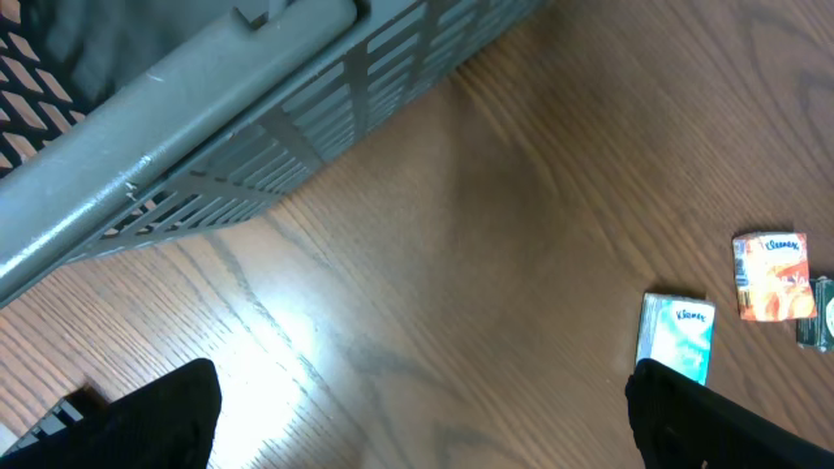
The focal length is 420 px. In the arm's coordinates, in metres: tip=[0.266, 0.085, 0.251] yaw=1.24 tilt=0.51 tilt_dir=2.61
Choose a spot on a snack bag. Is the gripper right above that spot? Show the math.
Snack bag: pixel (772, 253)
Where the gripper would land: (383, 289)
Error right in the image ≈ 0.326 m
Error up in the image ≈ 0.034 m
Image right, in the arm's axes = (cos(yaw), sin(yaw)) = (cos(1.24), sin(1.24)) = (0.325, 0.946)
Image up, in the arm's axes = (-sin(yaw), cos(yaw)) = (-0.946, 0.325)
Move = error right · image right + error up · image up = 0.326 · (0.325, 0.946) + 0.034 · (-0.946, 0.325) = (0.074, 0.319) m
Goal = tip + move = (0.266, 0.085) + (0.074, 0.319) = (0.340, 0.404) m
Distance to move = √(0.074² + 0.319²) = 0.327 m
Lined up (within 0.02 m)? 0.327 ≥ 0.02, so no
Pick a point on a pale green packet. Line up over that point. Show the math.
Pale green packet: pixel (675, 318)
Where the gripper would land: (383, 289)
Error right in the image ≈ 0.238 m
Error up in the image ≈ -0.021 m
Image right, in the arm's axes = (cos(yaw), sin(yaw)) = (cos(1.24), sin(1.24)) = (0.325, 0.946)
Image up, in the arm's axes = (-sin(yaw), cos(yaw)) = (-0.946, 0.325)
Move = error right · image right + error up · image up = 0.238 · (0.325, 0.946) + (-0.021) · (-0.946, 0.325) = (0.097, 0.218) m
Goal = tip + move = (0.266, 0.085) + (0.097, 0.218) = (0.363, 0.303) m
Distance to move = √(0.097² + 0.218²) = 0.239 m
Lined up before moving (within 0.02 m)? 0.239 ≥ 0.02, so no
